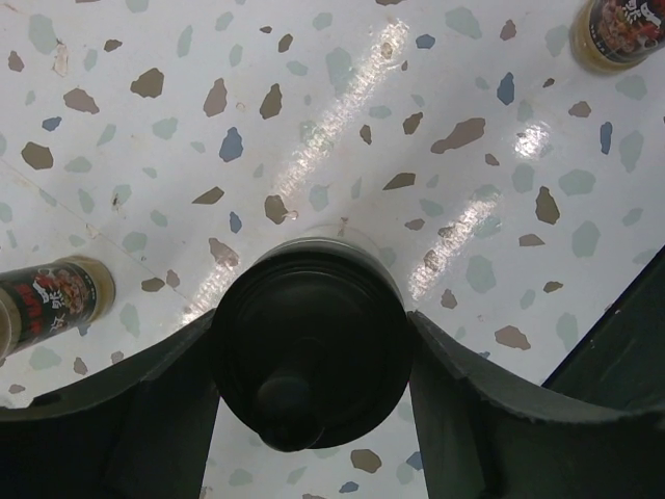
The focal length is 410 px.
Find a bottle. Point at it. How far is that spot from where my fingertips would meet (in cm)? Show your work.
Where the fingertips would meet: pixel (316, 319), depth ~ 14.8 cm
Bottle: pixel (52, 298), depth ~ 18.9 cm
Forward = object depth - fingertip depth = 18.9 - 14.8 = 4.1 cm
Right of the fingertips ~ -12.7 cm
Down from the fingertips ~ -0.3 cm
Distance = sqrt(forward**2 + right**2 + down**2) = sqrt(4.1**2 + (-12.7)**2 + (-0.3)**2) = 13.3 cm
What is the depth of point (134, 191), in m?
0.228
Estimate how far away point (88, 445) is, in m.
0.062
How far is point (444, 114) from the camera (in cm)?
21.4
